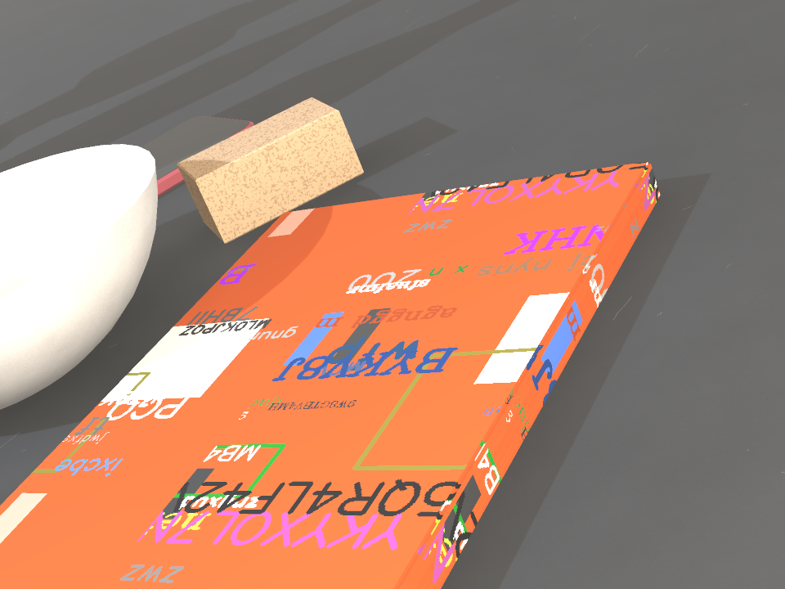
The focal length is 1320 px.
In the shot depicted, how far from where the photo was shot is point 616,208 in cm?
46.5

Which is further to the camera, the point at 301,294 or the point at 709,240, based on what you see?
the point at 301,294

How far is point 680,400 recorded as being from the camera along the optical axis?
0.38 metres

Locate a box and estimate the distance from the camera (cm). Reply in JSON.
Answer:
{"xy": [271, 168], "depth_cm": 61.2}

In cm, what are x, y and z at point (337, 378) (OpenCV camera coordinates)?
(-1.8, 2.7, 43.0)

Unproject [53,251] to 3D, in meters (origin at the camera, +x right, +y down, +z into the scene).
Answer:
(-0.162, -0.020, 0.630)

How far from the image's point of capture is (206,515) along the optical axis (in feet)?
1.27

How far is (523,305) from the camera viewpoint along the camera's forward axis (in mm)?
428

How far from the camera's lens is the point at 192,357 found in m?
0.48

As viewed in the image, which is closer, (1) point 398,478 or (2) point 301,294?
(1) point 398,478

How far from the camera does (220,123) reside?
0.77m

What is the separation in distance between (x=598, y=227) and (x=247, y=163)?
0.681 feet

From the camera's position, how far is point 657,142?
0.54m

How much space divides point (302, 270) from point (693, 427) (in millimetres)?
200

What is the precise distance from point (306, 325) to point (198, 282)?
127mm

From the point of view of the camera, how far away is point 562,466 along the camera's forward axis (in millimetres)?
369

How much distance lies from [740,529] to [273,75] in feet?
1.92

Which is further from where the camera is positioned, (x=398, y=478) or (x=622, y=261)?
(x=622, y=261)
